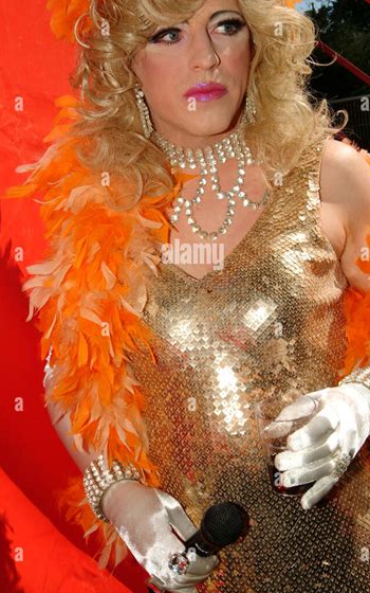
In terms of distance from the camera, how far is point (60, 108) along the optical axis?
209cm

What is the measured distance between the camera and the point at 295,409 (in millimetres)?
1265

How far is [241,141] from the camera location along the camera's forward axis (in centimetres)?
156

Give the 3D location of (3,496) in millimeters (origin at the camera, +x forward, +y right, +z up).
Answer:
(1968, -410, -451)

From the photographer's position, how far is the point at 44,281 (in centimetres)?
160

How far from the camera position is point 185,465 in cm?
146

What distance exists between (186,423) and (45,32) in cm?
109

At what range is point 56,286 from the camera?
1.57m

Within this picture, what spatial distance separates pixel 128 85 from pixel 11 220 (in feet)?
1.87

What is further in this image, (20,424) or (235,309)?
(20,424)

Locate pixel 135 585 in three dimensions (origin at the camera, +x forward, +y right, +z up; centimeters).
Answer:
(218, -12, -72)

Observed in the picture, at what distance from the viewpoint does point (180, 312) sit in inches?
57.0

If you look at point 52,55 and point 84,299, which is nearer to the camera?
point 84,299

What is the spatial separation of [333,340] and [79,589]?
3.44 feet

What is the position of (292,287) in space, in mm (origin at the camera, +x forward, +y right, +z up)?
(1426, 177, 15)

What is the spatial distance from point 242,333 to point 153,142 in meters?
0.42

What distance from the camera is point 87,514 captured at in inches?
68.8

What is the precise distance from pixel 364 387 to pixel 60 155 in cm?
72

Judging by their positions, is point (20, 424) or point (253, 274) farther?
point (20, 424)

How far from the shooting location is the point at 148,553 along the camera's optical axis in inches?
54.1

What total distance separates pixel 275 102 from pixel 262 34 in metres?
0.12
